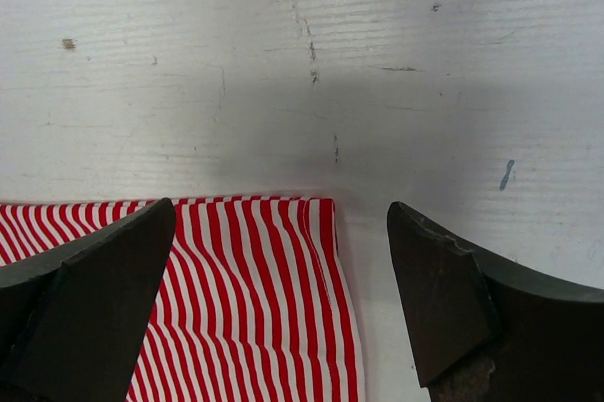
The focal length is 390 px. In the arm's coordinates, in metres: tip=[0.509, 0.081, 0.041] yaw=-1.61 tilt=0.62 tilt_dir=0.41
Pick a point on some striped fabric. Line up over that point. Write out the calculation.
Striped fabric: pixel (252, 322)
Where the gripper would land: (296, 191)
Error right in the picture: about -0.023 m
Error up in the picture: about -0.078 m
Picture right, in the arm's axes = (cos(yaw), sin(yaw)) = (cos(-1.61), sin(-1.61)) = (-0.039, -0.999)
Picture up, in the arm's axes = (-sin(yaw), cos(yaw)) = (0.999, -0.039)
Move = error right * picture right + error up * picture up = -0.023 * (-0.039, -0.999) + (-0.078) * (0.999, -0.039) = (-0.077, 0.026) m
Target = tip + move = (0.509, 0.081) + (-0.077, 0.026) = (0.432, 0.107) m
Length of the move = sqrt((-0.077)^2 + 0.026^2) = 0.081 m
Lined up already (within 0.02 m)? 0.081 >= 0.02, so no
